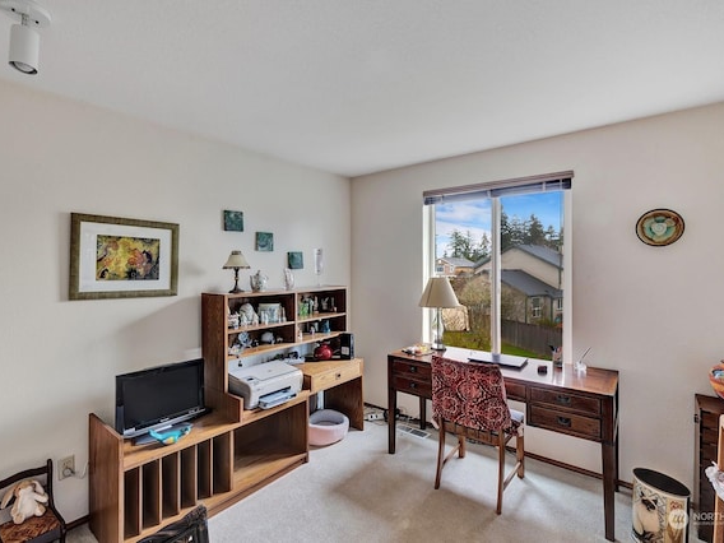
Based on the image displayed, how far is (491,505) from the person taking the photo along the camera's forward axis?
2.28 m

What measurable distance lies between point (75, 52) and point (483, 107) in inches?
83.3

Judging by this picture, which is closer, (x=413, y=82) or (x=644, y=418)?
(x=413, y=82)

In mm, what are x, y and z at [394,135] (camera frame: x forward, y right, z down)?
(2682, 242, -1011)

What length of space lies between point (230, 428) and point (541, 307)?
8.12 ft

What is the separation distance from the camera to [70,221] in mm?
2066

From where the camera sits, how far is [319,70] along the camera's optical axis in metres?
1.76

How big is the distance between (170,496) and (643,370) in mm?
3142

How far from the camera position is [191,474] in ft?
7.14

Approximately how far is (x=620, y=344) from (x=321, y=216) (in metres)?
2.71

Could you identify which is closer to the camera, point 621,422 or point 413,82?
point 413,82

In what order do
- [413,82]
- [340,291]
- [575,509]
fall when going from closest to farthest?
[413,82] < [575,509] < [340,291]

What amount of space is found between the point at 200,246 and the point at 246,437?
1610mm

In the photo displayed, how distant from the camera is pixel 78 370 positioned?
2.10 m

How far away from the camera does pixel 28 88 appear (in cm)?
194

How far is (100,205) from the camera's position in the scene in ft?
7.14

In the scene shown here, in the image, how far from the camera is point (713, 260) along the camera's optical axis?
2.19 m

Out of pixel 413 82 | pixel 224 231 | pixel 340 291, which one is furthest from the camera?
pixel 340 291

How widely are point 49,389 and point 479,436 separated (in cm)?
255

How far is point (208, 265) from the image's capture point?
2714mm

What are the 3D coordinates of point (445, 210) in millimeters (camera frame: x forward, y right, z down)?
(3460, 801, -582)

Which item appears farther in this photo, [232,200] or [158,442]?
[232,200]

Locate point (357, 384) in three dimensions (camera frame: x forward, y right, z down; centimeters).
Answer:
(335, -4, 105)
